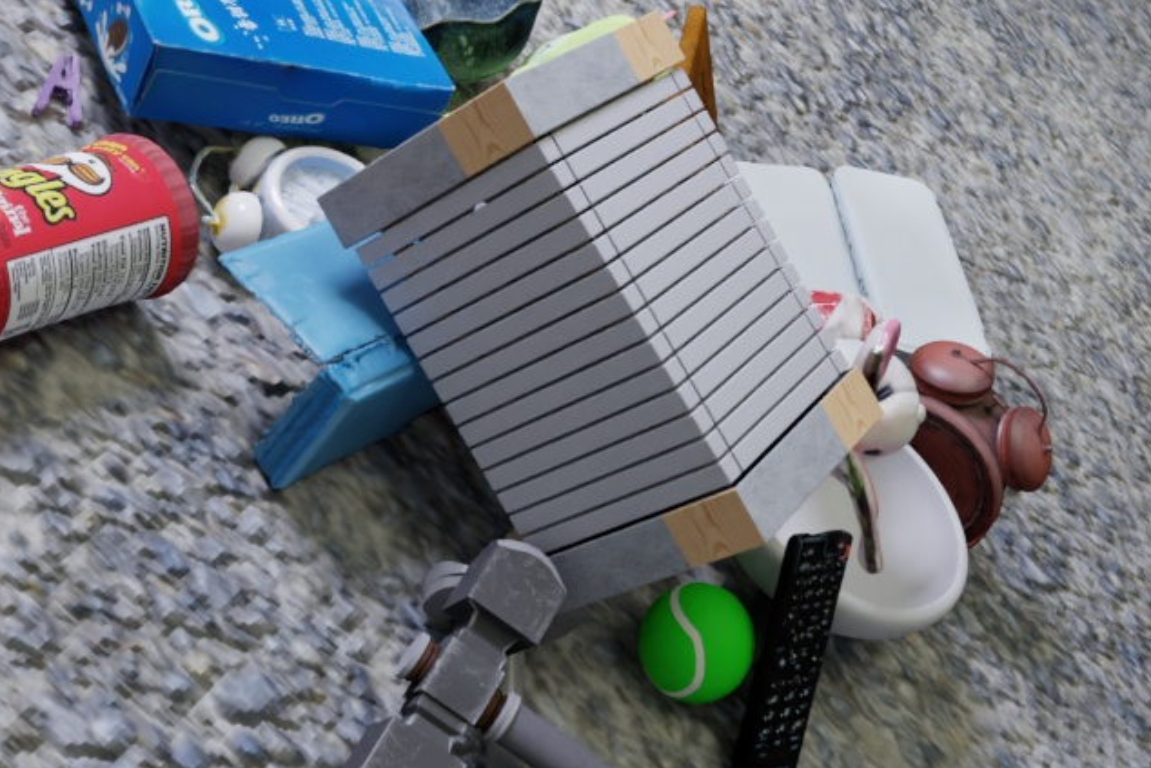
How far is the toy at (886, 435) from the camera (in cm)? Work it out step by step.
Edges: (833, 291), (881, 571)
True span ≈ 17.0 cm
Span in pixels = √((881 − 833)² + (571 − 291)²) = 284 px
Focal length ≈ 1670 px
Depth = focal length × true span ÷ span in pixels = 1670 × 17.0 ÷ 284 = 100.0 cm
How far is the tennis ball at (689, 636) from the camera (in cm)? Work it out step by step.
Edges: (696, 581), (696, 704)
True span ≈ 6.8 cm
Span in pixels = 704 − 581 = 123 px
Depth = focal length × true span ÷ span in pixels = 1670 × 6.8 ÷ 123 = 92.3 cm
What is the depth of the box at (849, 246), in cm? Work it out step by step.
Edges: (739, 165), (990, 351)
True span ≈ 23.3 cm
Span in pixels = √((990 − 739)² + (351 − 165)²) = 312 px
Depth = focal length × true span ÷ span in pixels = 1670 × 23.3 ÷ 312 = 124.7 cm
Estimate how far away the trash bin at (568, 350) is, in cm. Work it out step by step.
Edges: (510, 76), (735, 556)
True span ≈ 27.4 cm
Span in pixels = √((735 − 510)² + (556 − 76)²) = 530 px
Depth = focal length × true span ÷ span in pixels = 1670 × 27.4 ÷ 530 = 86.3 cm
